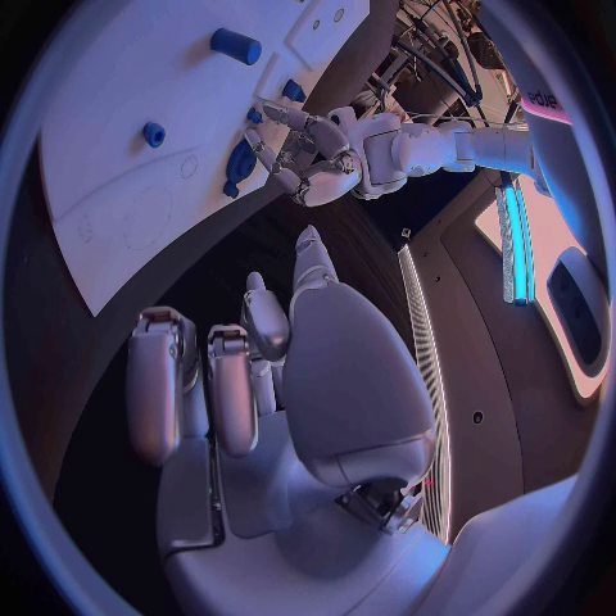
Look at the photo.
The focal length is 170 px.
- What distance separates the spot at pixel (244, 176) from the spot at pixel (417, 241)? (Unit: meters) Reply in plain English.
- Approximately 3.19 meters.
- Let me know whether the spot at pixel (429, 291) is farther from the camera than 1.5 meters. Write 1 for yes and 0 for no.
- 1
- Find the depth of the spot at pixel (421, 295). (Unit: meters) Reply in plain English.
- Close to 2.09 meters.
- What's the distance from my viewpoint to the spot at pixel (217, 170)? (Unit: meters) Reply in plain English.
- It's about 0.19 meters away.
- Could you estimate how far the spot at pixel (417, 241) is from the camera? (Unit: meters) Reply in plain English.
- Close to 2.53 meters.
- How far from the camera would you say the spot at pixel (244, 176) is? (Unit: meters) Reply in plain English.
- Its depth is about 0.23 meters.
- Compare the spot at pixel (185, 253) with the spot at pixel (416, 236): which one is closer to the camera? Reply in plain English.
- The spot at pixel (185, 253) is nearer the lens.
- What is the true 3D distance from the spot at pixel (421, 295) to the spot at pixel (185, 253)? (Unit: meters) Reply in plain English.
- It comes to 2.62 meters.
